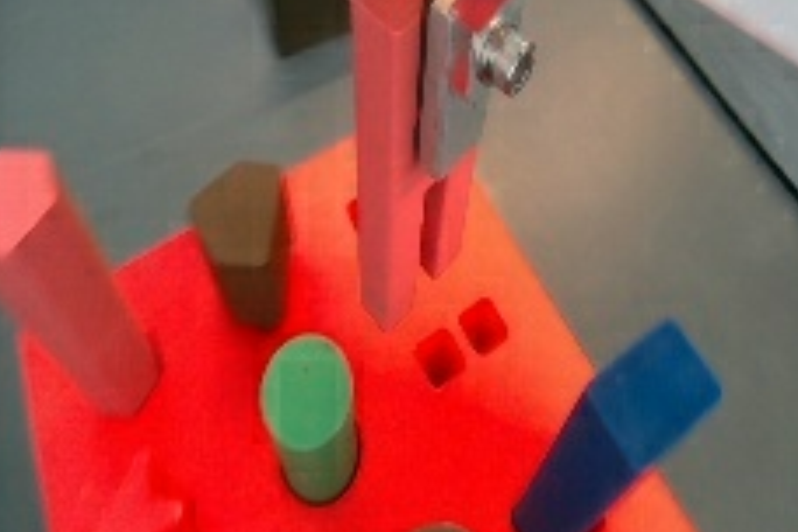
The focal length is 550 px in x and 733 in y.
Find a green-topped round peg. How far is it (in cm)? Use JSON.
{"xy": [306, 386], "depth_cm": 19.7}
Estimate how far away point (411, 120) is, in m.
0.13
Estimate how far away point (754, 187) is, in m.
0.37
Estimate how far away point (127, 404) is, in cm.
23.8
